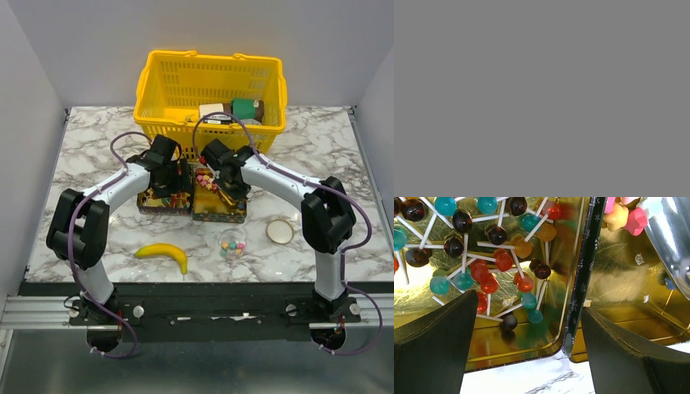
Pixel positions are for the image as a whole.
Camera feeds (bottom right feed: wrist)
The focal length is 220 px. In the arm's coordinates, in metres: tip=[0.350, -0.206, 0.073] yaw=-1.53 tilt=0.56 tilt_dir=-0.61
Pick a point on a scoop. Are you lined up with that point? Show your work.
Scoop: at (684, 244)
Where the gripper would land: (508, 282)
Offset right in the image ≈ 0.167 m
Offset up in the image ≈ 0.028 m
Image right, in the arm's axes = (cos(yaw), sin(yaw)) = (cos(-1.53), sin(-1.53)) = (0.041, -0.999)
Image up, in the arm's axes = (-sin(yaw), cos(yaw)) = (0.999, 0.041)
Move = offset right × image right + offset up × image up = 0.167 × (0.041, -0.999) + 0.028 × (0.999, 0.041) = (0.035, -0.166) m
New position = tip + move = (0.350, -0.206) + (0.035, -0.166) = (0.385, -0.372) m
Distance to move = √(0.035² + (-0.166)²) = 0.170 m
Lined up (within 0.02 m)? 0.170 ≥ 0.02, so no
